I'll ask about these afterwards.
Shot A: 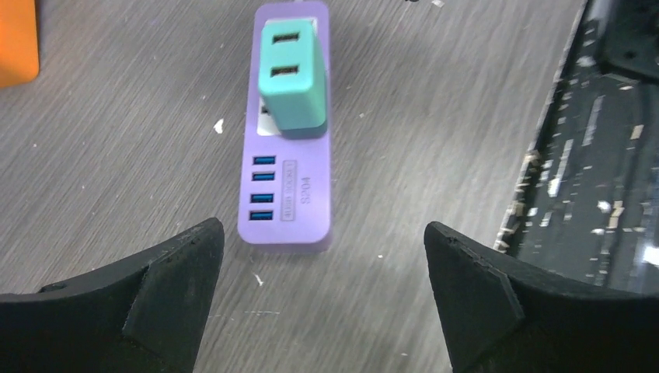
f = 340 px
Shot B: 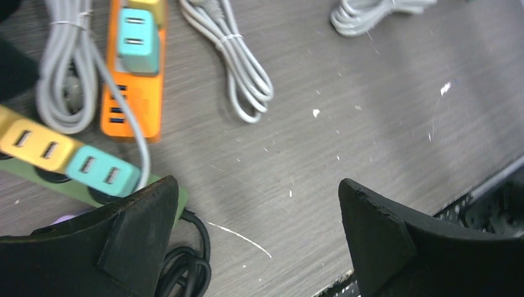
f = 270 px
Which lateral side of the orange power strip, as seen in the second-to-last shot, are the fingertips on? Right
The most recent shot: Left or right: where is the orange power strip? Left
